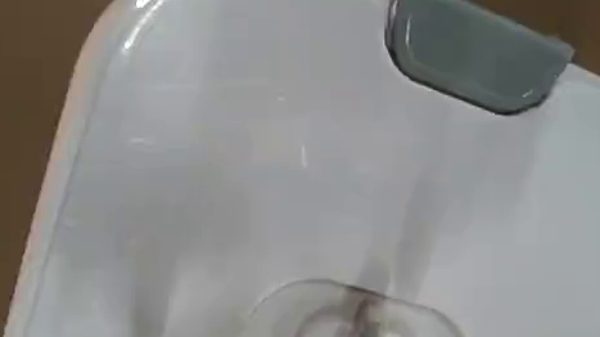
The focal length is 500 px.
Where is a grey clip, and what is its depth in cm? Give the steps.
Position in the image: (461, 49)
Opposite edges: (391, 19), (551, 88)
Apparent span = √((551 - 391)² + (88 - 19)²) = 174 px
Physical span ≈ 6.2 cm
Depth = focal length × physical span / apparent span = 500 × 6.2 / 174 = 17.8 cm
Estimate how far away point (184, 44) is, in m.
0.155
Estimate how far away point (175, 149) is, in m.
0.160
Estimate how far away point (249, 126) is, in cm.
16.3
